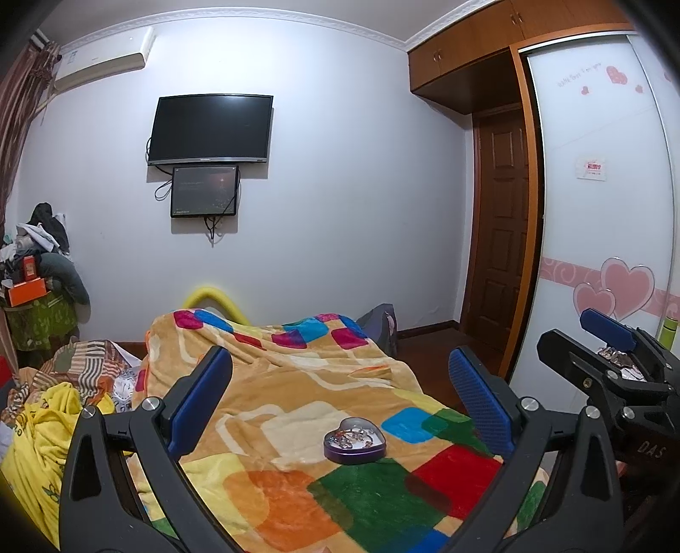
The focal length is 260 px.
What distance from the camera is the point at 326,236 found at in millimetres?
1677

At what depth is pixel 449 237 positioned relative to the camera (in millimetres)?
2111

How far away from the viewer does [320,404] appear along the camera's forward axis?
1.614 feet

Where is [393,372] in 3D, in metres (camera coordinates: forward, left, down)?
(0.734, -0.159, 0.294)

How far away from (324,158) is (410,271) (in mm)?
1072

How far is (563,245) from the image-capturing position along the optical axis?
866 millimetres

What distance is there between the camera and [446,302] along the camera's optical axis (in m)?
2.27

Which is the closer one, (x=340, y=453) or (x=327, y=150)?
(x=340, y=453)

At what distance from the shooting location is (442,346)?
2.00m

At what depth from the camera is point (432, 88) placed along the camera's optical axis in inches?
60.99

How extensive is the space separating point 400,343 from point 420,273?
0.59m

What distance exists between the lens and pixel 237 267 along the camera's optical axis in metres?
1.50

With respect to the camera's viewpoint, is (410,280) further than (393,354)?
Yes

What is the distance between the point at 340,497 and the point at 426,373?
1.52 meters

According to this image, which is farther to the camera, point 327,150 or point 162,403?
point 327,150

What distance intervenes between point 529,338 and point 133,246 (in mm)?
2260

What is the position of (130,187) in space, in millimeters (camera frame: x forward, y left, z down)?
(1119, 1255, -516)

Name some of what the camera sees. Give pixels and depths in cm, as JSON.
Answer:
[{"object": "blanket", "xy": [298, 383], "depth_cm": 53.4}, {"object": "heart tin", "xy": [354, 440], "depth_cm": 38.2}, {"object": "wall-mounted TV", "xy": [211, 129], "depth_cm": 118.8}]
